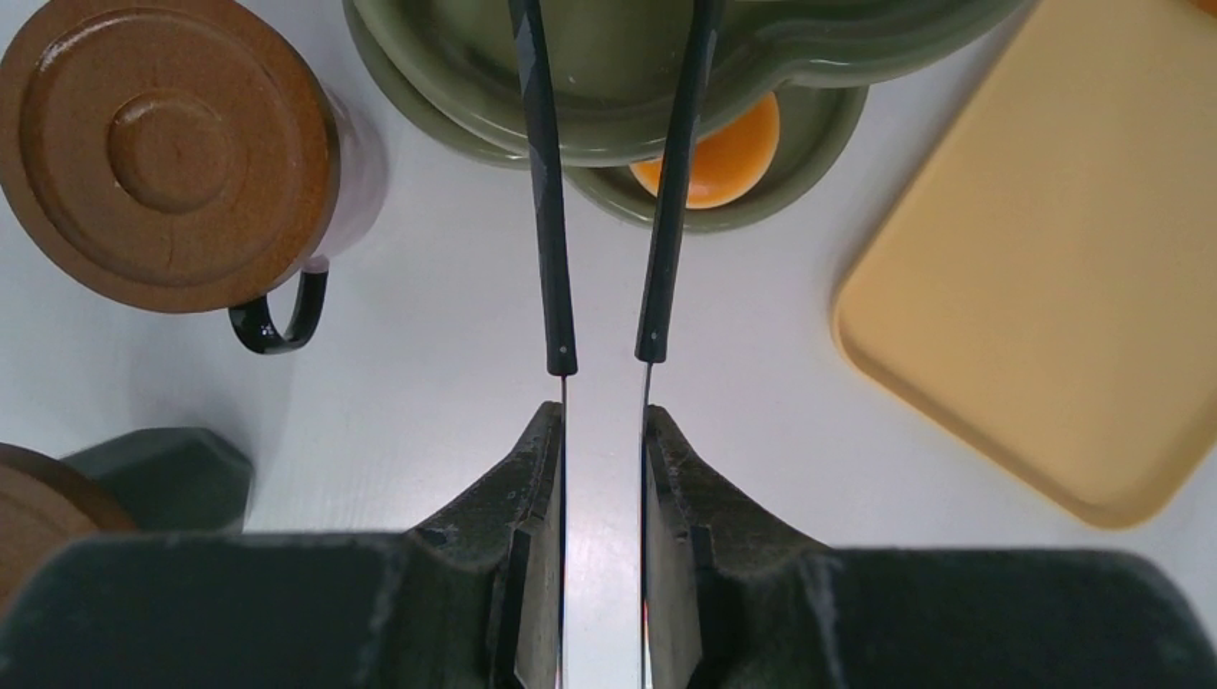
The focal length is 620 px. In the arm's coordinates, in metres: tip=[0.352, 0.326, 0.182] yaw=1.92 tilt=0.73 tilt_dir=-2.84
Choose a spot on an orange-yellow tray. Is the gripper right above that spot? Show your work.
Orange-yellow tray: at (1025, 315)
Going straight down, the gripper lands at: (596, 323)
Gap right in the image ≈ 0.227 m
Gap up in the image ≈ 0.004 m
Image right, in the arm's axes = (cos(yaw), sin(yaw)) = (cos(1.92), sin(1.92)) = (-0.342, 0.940)
Image up, in the arm's axes = (-sin(yaw), cos(yaw)) = (-0.940, -0.342)
Move = gap right · image right + gap up · image up = 0.227 · (-0.342, 0.940) + 0.004 · (-0.940, -0.342) = (-0.081, 0.212) m
New position = tip + move = (0.352, 0.326) + (-0.081, 0.212) = (0.271, 0.538) m
Length of the move = √((-0.081)² + 0.212²) = 0.227 m
Lined up (within 0.02 m)? 0.227 ≥ 0.02, so no
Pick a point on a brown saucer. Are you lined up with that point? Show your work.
Brown saucer: at (171, 137)
Going straight down, the gripper lands at: (596, 323)
Gap right in the image ≈ -0.144 m
Gap up in the image ≈ 0.076 m
Image right, in the arm's axes = (cos(yaw), sin(yaw)) = (cos(1.92), sin(1.92)) = (-0.342, 0.940)
Image up, in the arm's axes = (-sin(yaw), cos(yaw)) = (-0.940, -0.342)
Move = gap right · image right + gap up · image up = -0.144 · (-0.342, 0.940) + 0.076 · (-0.940, -0.342) = (-0.022, -0.161) m
New position = tip + move = (0.352, 0.326) + (-0.022, -0.161) = (0.330, 0.165) m
Length of the move = √((-0.022)² + (-0.161)²) = 0.162 m
Lined up (within 0.02 m)? 0.162 ≥ 0.02, so no
